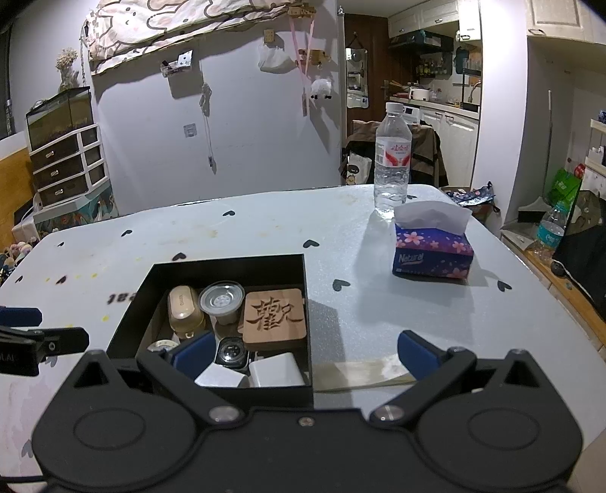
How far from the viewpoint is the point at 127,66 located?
811 mm

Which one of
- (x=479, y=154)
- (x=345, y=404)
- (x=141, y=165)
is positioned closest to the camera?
(x=345, y=404)

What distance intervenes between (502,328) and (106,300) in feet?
1.92

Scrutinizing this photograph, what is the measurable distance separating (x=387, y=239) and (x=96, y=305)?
0.51m

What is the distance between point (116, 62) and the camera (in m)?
0.76

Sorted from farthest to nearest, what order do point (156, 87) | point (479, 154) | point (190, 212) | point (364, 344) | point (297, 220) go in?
point (479, 154) > point (156, 87) > point (190, 212) > point (297, 220) > point (364, 344)

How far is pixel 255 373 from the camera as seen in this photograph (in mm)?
243

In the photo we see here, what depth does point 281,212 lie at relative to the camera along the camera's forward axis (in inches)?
22.94

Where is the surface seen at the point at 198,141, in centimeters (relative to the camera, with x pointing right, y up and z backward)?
(-49.2, 53.7, -109.7)

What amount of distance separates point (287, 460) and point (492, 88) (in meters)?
2.04

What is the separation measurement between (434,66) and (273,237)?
319.9 centimetres

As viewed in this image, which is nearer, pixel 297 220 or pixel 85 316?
pixel 85 316

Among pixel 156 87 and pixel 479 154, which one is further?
pixel 479 154

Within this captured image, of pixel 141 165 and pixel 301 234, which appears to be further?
pixel 141 165

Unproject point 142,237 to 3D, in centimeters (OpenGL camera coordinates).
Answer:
(-36.4, 5.4, -53.4)

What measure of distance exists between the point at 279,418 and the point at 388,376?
23.8 centimetres

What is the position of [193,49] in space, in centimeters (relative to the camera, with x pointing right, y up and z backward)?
(-48.5, 88.4, -84.9)

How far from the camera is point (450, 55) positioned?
2.04 meters

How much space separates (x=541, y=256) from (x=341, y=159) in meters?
1.24

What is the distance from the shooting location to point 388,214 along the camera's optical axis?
545 mm

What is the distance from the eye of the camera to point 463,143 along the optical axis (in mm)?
1753

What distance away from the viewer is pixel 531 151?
1.18 m

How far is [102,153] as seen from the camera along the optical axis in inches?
39.46
